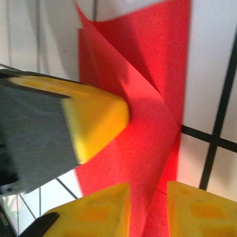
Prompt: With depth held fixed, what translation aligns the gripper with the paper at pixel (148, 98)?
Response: Right 0.1 cm / up 3.5 cm

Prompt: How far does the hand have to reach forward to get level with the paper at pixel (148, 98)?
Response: 3.3 cm

